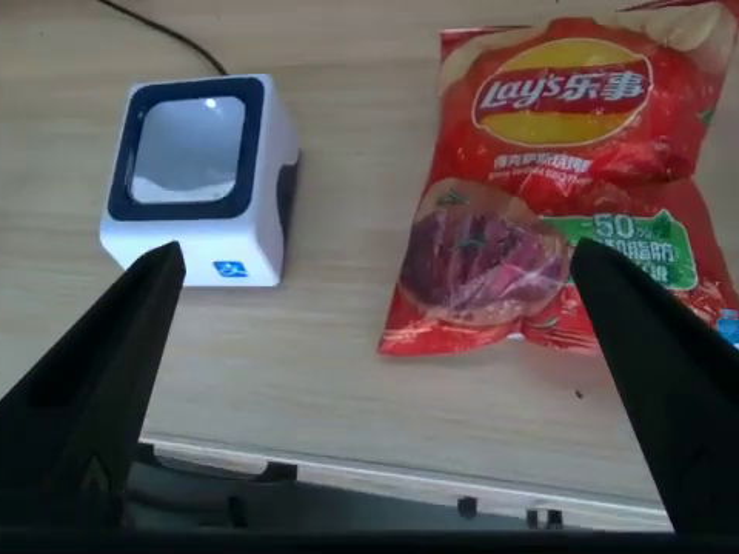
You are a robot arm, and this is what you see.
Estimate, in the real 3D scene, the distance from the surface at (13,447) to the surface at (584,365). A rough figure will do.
The surface at (13,447) and the surface at (584,365) sit about 9 inches from each other.
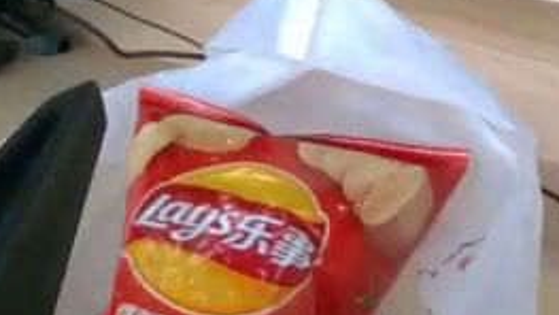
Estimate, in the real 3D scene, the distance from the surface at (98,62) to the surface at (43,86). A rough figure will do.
The surface at (98,62) and the surface at (43,86) sit about 2 inches from each other.
